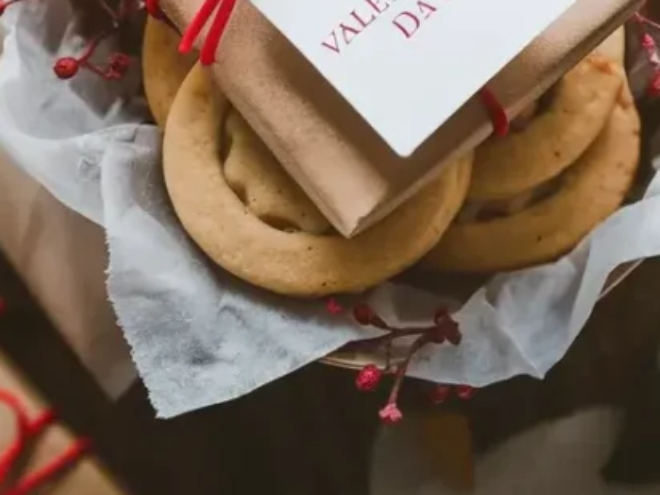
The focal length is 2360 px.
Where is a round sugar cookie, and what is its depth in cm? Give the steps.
Location: (279, 210)
Endpoints: (162, 157), (417, 258)
Apparent size = √((417 - 162)² + (258 - 157)²) = 274 px
Actual size ≈ 6.6 cm
Depth = focal length · actual size / apparent size = 2360 · 6.6 / 274 = 56.8 cm
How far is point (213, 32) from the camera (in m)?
0.53
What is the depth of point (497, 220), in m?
0.59
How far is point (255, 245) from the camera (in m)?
0.56
